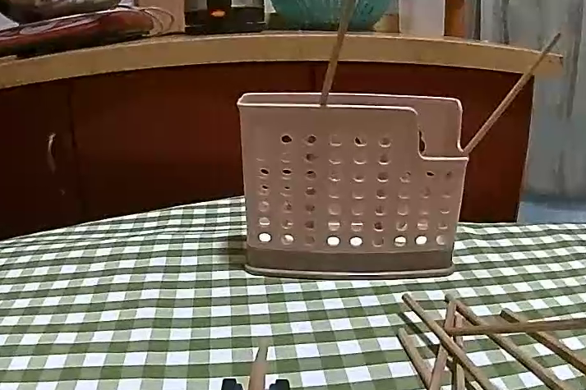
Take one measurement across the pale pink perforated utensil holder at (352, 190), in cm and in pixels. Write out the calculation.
True size ≈ 18.1 cm
Edges: (242, 175), (465, 178)
Size in the image = √((465 − 242)² + (178 − 175)²) = 223 px
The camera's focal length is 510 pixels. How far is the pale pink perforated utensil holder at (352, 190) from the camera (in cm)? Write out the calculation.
Distance from the camera = focal length × true size / size in the image = 510 × 18.1 / 223 = 41.4 cm
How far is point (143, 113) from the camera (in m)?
0.71
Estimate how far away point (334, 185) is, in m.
0.39
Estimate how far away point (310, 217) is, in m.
0.40
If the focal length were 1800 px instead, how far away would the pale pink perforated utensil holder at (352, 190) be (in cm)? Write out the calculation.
Distance from the camera = focal length × true size / size in the image = 1800 × 18.1 / 223 = 146.1 cm
